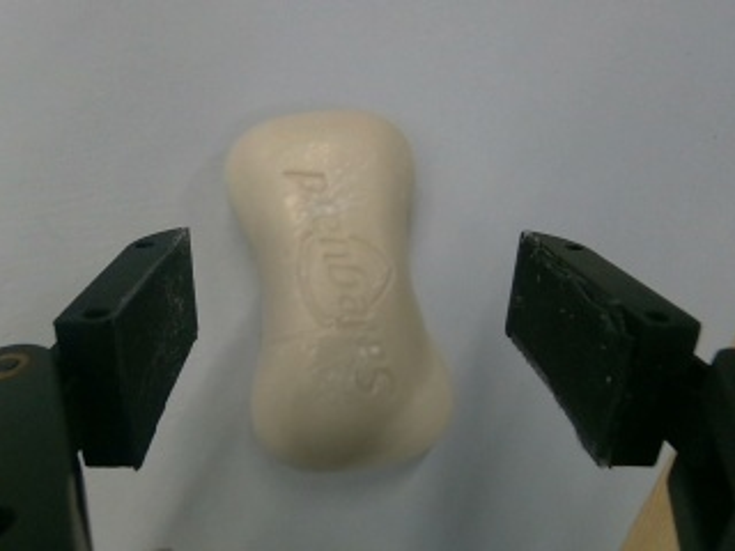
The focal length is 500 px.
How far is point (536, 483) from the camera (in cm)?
14.5
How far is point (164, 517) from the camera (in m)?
0.140
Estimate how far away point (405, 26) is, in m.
0.162
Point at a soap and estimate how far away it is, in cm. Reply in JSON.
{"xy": [352, 393], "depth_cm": 11.5}
